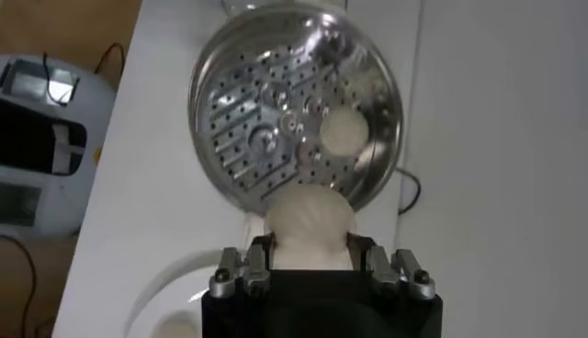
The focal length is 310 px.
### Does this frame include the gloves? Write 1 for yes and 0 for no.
0

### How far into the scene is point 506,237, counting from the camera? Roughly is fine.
about 28 in

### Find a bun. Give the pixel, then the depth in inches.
342,129, 18 in

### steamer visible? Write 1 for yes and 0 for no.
1

